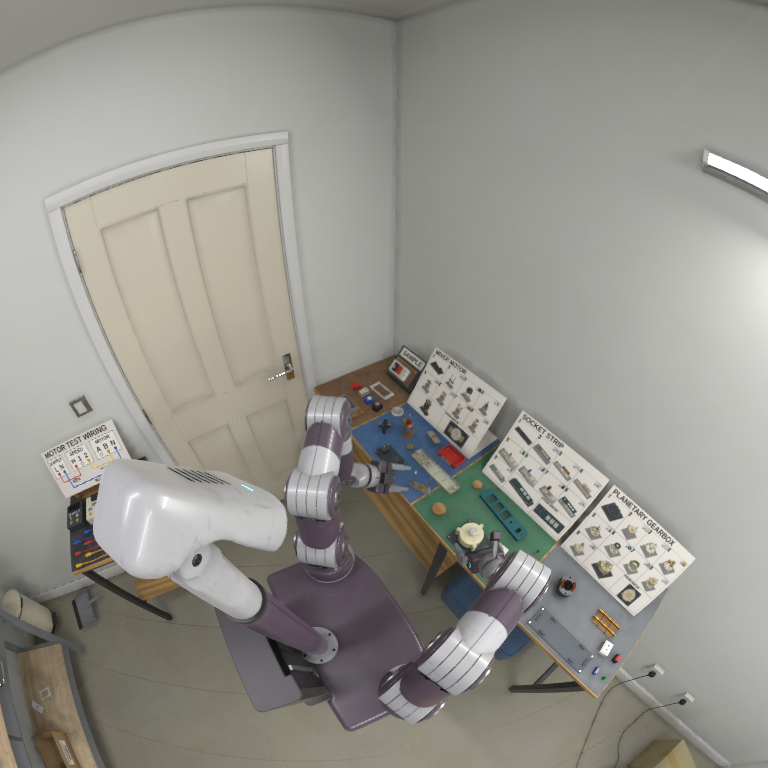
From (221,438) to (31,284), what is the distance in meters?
1.160

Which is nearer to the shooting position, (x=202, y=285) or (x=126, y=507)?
(x=126, y=507)

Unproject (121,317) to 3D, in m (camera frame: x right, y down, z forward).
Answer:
(-0.979, -0.248, 0.959)

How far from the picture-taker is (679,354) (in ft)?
2.098

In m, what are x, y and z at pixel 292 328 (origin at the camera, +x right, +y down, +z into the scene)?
(-0.415, -0.252, 1.463)

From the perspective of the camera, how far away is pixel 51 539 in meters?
1.077

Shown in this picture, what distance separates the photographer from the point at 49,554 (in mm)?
1090

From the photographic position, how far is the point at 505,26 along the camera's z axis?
1.808 feet

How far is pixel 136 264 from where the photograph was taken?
0.906m

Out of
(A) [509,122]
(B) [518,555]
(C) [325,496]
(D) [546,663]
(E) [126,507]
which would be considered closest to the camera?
(E) [126,507]

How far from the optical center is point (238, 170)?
942 mm

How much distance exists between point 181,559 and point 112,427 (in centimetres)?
141.5

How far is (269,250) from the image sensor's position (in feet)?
3.926

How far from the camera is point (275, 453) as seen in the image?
183.0 centimetres

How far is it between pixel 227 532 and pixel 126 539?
0.205ft

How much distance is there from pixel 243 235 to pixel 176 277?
30.0 centimetres

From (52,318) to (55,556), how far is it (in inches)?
61.80

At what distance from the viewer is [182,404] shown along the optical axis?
1.323 metres

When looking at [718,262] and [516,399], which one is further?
[516,399]

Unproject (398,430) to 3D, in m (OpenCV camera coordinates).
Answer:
(0.064, 0.205, 1.461)

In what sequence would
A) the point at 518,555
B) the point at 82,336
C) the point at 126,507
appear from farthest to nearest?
the point at 82,336 > the point at 518,555 > the point at 126,507

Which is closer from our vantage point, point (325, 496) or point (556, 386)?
point (325, 496)

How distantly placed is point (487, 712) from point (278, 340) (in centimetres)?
215.6
